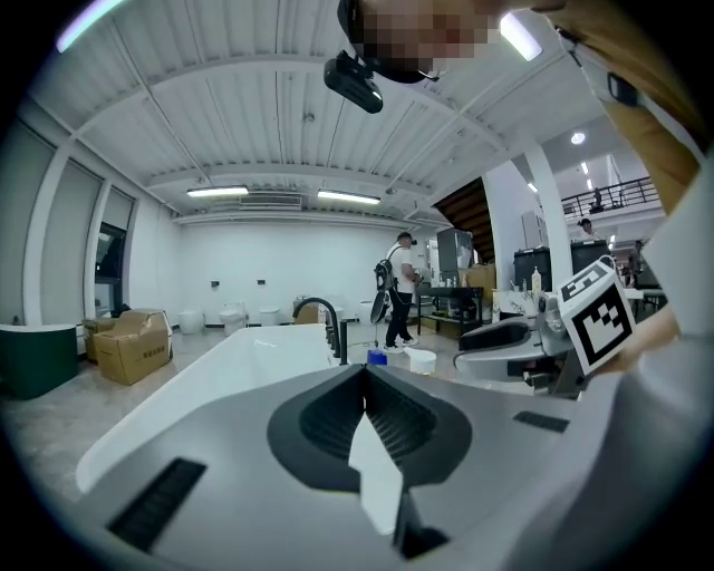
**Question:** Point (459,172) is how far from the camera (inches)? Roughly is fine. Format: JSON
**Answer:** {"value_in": 86}

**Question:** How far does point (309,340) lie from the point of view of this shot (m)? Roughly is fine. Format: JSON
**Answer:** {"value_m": 1.30}

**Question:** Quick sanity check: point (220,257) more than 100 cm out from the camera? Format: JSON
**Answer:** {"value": true}

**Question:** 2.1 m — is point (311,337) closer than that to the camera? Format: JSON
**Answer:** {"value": true}

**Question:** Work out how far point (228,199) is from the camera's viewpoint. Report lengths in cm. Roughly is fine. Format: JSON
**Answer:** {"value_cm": 285}

